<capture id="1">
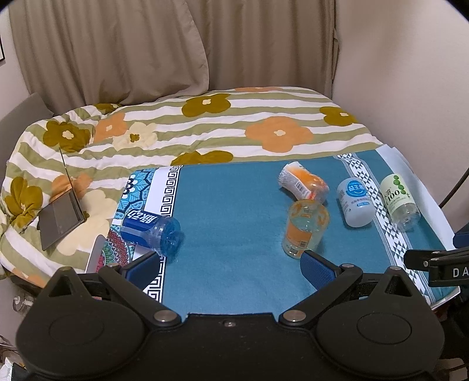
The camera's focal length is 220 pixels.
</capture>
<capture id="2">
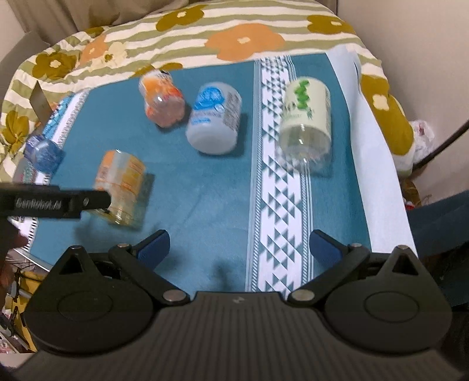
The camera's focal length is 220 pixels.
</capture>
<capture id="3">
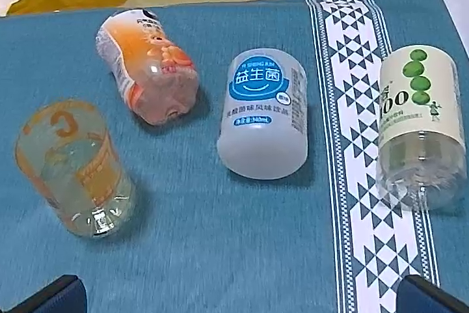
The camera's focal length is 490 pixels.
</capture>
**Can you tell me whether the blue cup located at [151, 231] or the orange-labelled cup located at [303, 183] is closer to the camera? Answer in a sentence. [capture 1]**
The blue cup is nearer.

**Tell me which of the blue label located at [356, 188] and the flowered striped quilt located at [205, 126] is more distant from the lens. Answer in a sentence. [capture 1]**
That would be the flowered striped quilt.

